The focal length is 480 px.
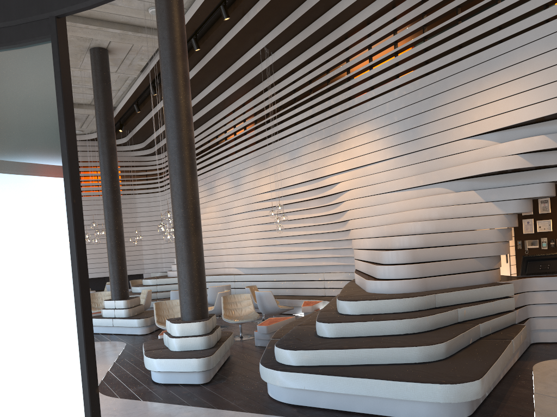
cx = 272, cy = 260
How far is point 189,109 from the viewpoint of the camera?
6323 millimetres

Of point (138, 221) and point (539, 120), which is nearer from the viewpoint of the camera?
point (539, 120)

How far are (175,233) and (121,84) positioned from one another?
807 centimetres

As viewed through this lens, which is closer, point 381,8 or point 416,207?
point 416,207

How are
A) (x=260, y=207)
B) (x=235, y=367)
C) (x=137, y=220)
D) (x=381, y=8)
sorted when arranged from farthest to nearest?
1. (x=137, y=220)
2. (x=260, y=207)
3. (x=381, y=8)
4. (x=235, y=367)

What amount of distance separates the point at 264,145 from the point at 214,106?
2426 mm

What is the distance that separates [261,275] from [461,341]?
291 inches

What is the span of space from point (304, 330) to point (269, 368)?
1046mm

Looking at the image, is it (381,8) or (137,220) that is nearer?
(381,8)

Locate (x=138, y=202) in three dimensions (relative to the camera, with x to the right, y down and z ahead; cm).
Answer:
(-510, -220, 1819)

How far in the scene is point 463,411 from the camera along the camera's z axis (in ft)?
13.5

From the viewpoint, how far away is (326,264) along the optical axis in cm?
1070

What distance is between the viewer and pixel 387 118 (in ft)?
25.4

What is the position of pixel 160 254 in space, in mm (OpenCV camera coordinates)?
(-4290, -226, 18251)

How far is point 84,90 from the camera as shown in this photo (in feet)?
42.2

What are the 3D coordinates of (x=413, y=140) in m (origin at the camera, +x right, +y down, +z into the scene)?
(2.14, -1.83, 7.32)

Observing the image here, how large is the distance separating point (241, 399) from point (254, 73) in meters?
7.94

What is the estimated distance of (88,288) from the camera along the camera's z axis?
169 cm

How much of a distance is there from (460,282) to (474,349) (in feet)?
4.25

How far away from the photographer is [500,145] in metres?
6.09

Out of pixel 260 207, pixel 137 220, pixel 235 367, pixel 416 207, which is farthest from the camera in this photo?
pixel 137 220

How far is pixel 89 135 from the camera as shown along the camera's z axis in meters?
17.3

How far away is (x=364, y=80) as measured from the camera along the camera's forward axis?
8245 millimetres
